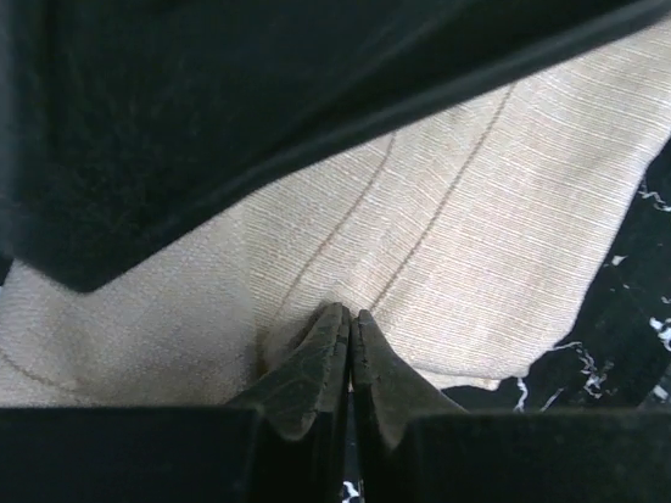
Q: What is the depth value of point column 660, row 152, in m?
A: 0.201 metres or so.
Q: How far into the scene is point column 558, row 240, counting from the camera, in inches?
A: The depth is 6.3 inches.
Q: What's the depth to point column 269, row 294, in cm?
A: I'd say 13.6 centimetres.
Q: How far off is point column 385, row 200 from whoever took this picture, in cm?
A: Depth: 14.1 centimetres.
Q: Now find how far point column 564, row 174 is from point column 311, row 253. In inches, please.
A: ~3.2 inches
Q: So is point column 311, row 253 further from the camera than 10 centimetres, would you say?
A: Yes
